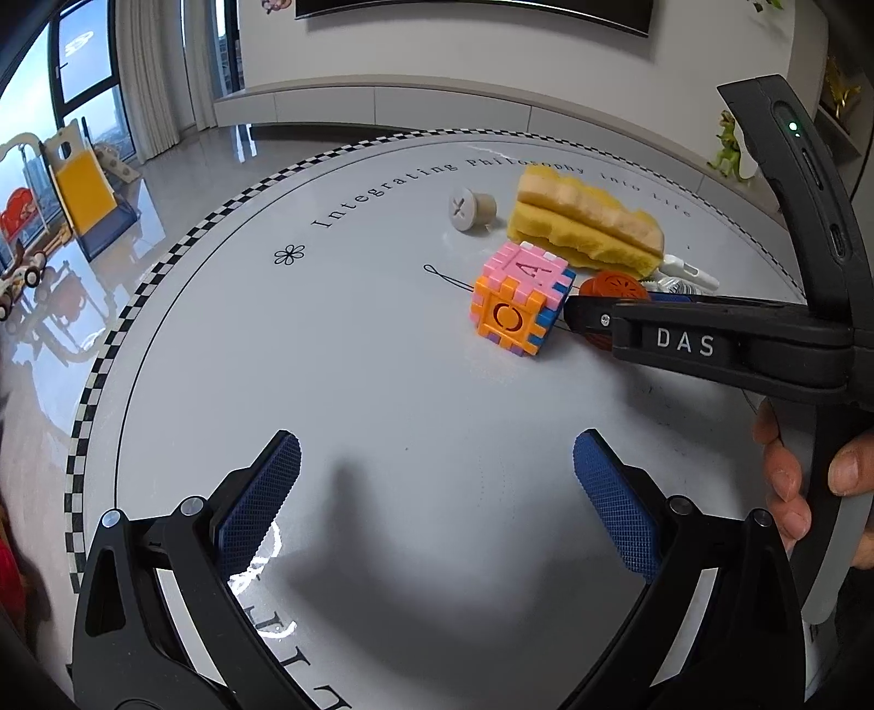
1. Is the foam cube seen at (523, 287) narrow enough to be grasped by fingers that can open only to 3cm?
no
2. Identify the direction, left or right, in which the yellow sponge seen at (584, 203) must move to be horizontally centred in the picture.
left
3. where is the foam cube seen at (523, 287) relative to the yellow sponge seen at (584, 203) in camera left/right, up/down, forward/back terms?
left: 5.3cm; down: 6.3cm; back: 3.6cm
